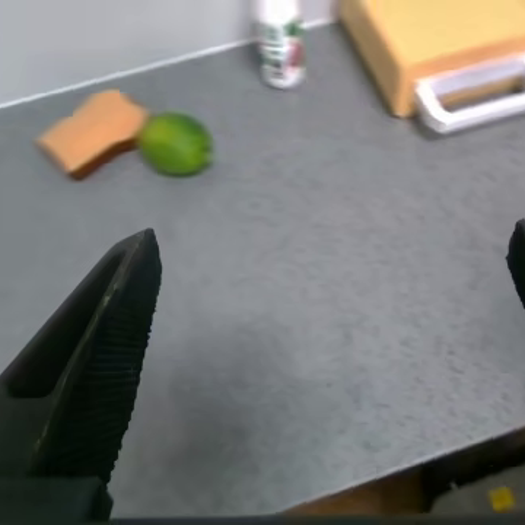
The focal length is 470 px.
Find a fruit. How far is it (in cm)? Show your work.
Location: (175, 139)
Endpoints: (137, 144), (210, 144)
Apparent size = 210 − 137 = 73 px
True size ≈ 7.8 cm
Distance = focal length × true size / apparent size = 470 × 7.8 / 73 = 50.2 cm
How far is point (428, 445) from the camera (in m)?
0.387
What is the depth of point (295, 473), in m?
0.384
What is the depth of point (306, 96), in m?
0.583
